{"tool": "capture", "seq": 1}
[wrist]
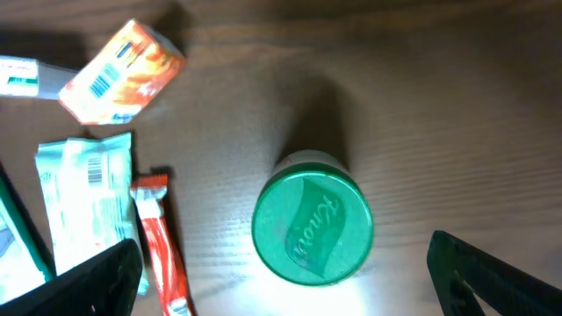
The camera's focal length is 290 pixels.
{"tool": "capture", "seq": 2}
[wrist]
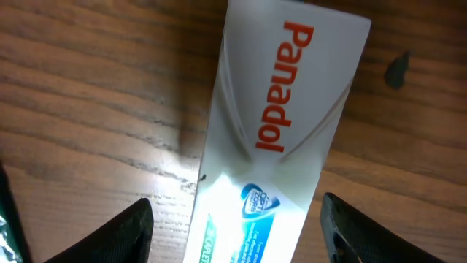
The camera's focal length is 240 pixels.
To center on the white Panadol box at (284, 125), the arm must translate right.
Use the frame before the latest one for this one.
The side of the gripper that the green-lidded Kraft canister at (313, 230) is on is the right.
